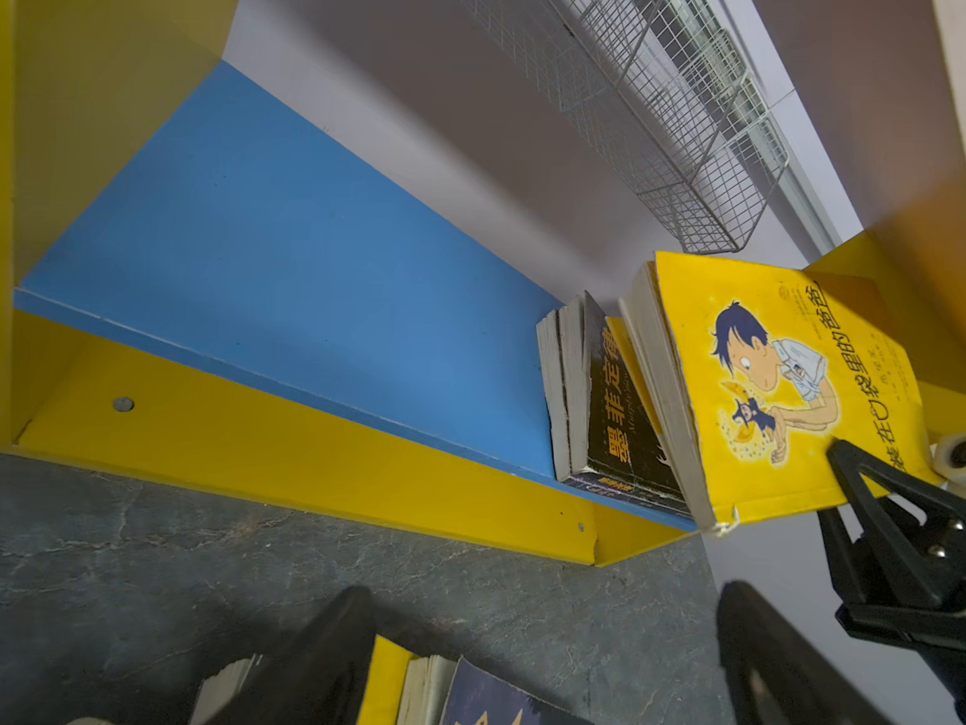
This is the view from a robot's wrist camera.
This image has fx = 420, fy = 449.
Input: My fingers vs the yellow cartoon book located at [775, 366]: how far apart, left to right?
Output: right: 14.8 centimetres
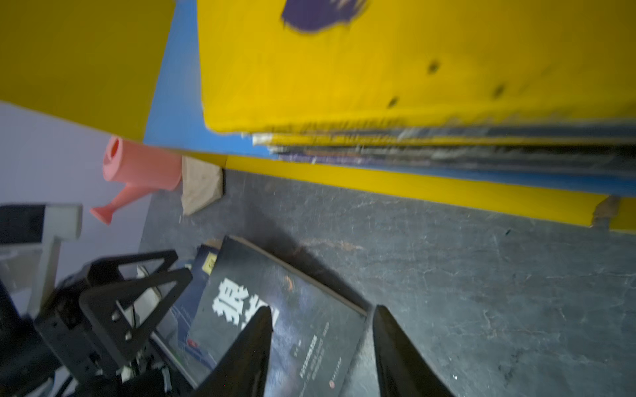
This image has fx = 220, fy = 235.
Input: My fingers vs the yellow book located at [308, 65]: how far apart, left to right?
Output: left: 0.3 centimetres
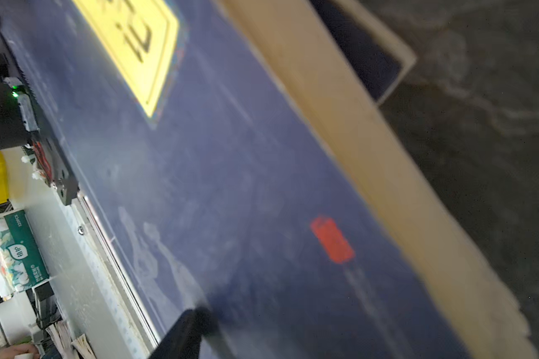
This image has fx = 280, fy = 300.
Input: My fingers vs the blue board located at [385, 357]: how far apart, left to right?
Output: right: 2.2 centimetres
